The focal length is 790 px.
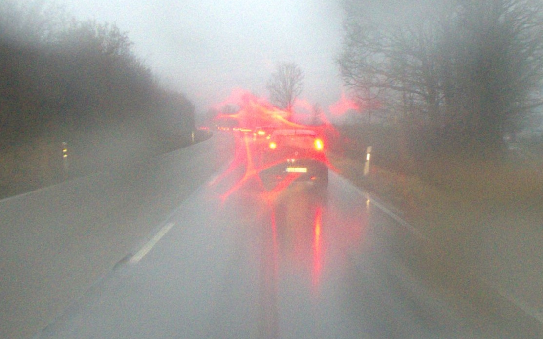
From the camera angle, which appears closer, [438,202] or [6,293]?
[6,293]

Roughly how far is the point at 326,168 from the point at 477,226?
6.97m

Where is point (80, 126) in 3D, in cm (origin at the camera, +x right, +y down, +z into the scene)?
(-1033, -226, 4302)

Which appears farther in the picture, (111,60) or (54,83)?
(111,60)

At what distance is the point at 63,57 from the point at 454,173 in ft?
75.8

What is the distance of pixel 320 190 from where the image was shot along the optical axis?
1890cm

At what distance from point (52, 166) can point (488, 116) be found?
117ft

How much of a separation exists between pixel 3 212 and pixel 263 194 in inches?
268

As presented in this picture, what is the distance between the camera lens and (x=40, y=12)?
130 ft

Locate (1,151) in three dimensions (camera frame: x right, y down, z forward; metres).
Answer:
(-9.61, -0.63, 28.32)

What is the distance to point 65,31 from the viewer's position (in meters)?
38.7

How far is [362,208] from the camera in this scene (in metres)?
24.8

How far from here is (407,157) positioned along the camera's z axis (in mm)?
47334

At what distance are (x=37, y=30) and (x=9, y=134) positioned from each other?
27.0ft

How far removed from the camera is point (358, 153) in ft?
80.7

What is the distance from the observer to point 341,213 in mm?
18650

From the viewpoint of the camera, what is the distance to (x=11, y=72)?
32.0m

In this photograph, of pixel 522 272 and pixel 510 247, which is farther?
pixel 510 247

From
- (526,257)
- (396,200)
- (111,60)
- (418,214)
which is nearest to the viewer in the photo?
(526,257)

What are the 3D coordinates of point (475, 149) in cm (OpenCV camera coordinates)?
(1196, -110, 4601)

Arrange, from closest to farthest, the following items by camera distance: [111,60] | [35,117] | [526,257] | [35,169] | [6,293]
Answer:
[6,293]
[526,257]
[35,169]
[35,117]
[111,60]

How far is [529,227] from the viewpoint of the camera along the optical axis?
11276mm

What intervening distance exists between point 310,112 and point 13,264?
10937 millimetres
